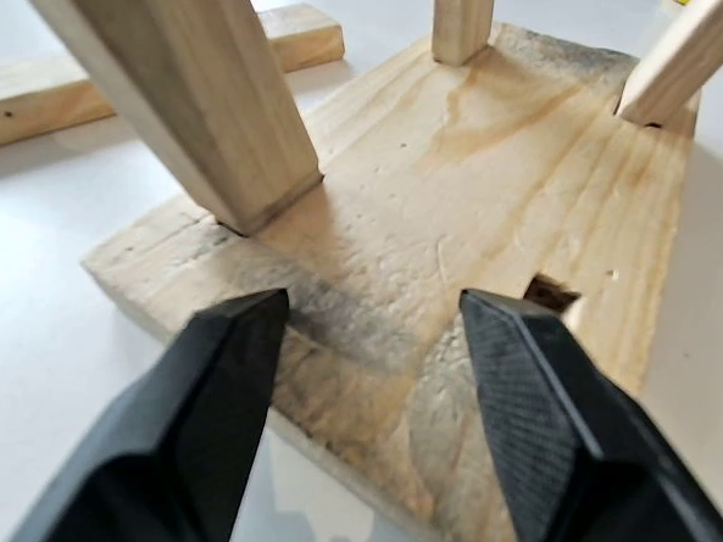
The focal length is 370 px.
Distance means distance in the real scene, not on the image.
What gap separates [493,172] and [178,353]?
0.416 feet

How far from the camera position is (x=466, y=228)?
126mm

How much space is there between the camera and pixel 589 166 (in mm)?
150

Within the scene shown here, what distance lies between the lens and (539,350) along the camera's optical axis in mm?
63

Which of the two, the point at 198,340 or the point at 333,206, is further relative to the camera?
the point at 333,206

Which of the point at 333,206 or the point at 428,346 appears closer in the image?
the point at 428,346

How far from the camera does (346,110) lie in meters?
0.166

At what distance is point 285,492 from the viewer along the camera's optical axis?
99 mm

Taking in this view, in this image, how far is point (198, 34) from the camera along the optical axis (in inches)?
3.43

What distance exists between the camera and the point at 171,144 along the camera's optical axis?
3.86 inches

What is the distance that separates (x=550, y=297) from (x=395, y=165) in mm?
74

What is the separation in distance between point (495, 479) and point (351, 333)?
0.157ft

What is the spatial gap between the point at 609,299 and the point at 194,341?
11.3 cm

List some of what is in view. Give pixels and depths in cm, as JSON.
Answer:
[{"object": "seat board", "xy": [505, 185], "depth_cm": 14.0}]

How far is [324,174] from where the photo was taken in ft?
0.456

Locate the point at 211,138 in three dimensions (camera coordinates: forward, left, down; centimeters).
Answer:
(10.1, 4.0, -3.5)

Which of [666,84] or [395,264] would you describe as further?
[666,84]

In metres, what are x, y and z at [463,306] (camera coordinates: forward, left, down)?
(0.091, -0.025, 0.009)
